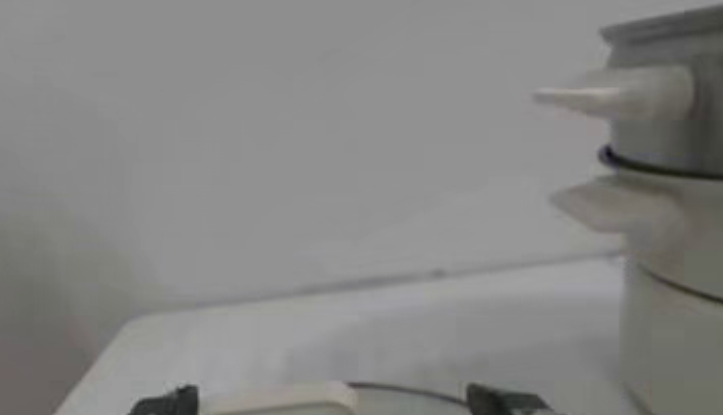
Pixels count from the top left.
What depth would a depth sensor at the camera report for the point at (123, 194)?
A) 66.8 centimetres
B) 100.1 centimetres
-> A)
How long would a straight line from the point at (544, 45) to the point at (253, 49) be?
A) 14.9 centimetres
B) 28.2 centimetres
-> B)
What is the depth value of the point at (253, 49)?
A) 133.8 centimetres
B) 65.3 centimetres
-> B)
